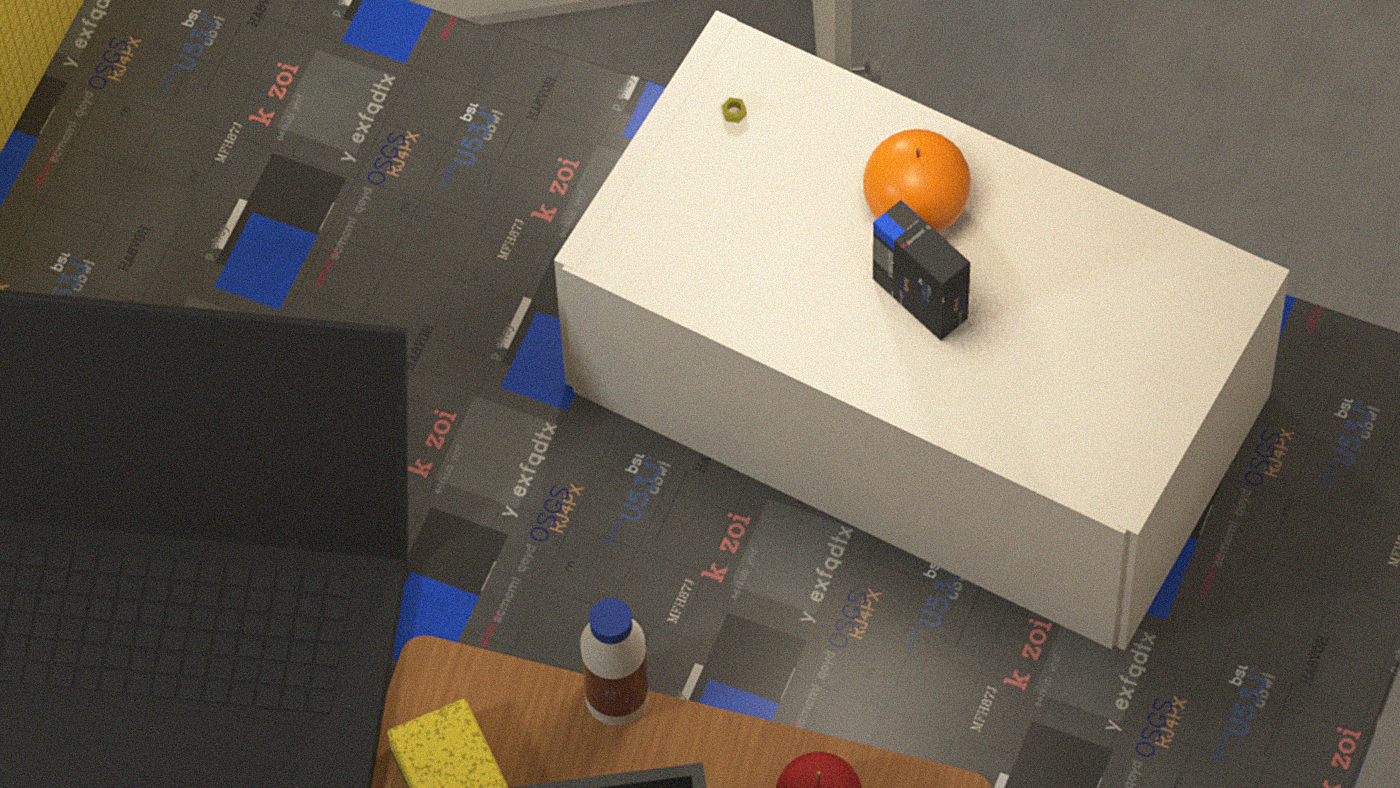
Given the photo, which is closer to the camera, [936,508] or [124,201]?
[936,508]

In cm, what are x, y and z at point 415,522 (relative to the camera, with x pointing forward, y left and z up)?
(381.9, 21.1, -9.5)

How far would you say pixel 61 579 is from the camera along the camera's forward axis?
3785 mm

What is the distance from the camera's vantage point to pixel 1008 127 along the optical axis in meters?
4.984

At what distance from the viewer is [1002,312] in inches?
144.97

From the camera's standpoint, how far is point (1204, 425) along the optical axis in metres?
3.650

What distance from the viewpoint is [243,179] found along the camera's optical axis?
3965 mm

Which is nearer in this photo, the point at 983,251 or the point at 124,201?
the point at 983,251

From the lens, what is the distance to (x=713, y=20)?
3806 mm

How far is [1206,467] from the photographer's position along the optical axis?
3.736m

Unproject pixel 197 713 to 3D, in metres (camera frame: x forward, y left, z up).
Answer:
(3.731, 0.364, -0.231)

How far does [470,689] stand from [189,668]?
0.205m

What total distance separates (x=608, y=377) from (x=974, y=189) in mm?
311

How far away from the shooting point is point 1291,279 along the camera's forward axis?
4.896 m

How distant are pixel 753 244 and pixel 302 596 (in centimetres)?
42.2

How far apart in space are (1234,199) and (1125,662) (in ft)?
4.150
